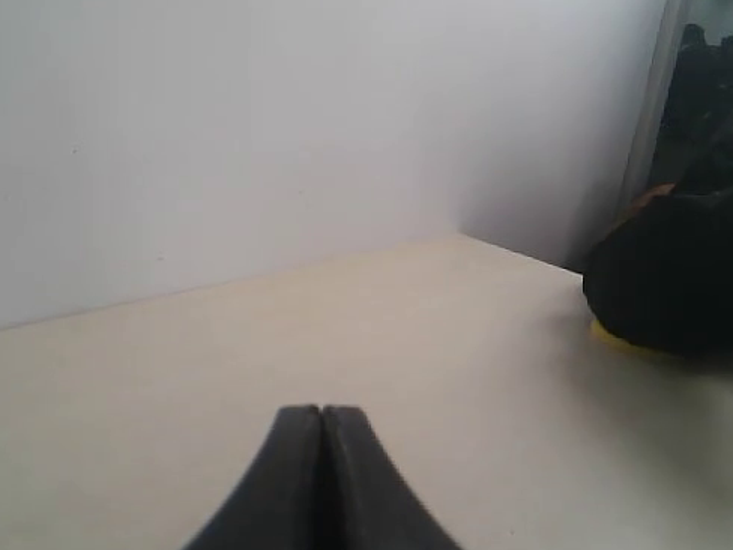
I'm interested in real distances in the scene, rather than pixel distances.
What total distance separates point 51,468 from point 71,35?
37.8cm

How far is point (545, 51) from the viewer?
1.164 m

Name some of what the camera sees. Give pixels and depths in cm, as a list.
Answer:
- black sleeve [705, 265]: 72.2 cm

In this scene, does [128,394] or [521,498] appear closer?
[521,498]

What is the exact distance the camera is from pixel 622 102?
1.402m

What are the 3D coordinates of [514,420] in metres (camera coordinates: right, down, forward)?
(0.122, 0.120, 0.625)

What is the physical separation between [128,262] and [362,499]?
73.0 cm

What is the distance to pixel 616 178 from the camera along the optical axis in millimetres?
1499

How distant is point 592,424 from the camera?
63.0cm

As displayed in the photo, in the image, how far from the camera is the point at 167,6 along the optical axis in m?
0.699

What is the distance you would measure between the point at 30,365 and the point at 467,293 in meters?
0.496

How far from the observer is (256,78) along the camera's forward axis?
80.2 cm

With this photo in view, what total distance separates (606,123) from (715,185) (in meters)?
0.628

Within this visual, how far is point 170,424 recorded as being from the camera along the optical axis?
1.856 ft

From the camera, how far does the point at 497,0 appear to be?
1.036 m

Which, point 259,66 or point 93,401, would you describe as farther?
point 259,66

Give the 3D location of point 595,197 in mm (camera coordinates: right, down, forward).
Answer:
(441, -150, 1466)

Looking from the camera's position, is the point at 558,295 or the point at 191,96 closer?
the point at 191,96
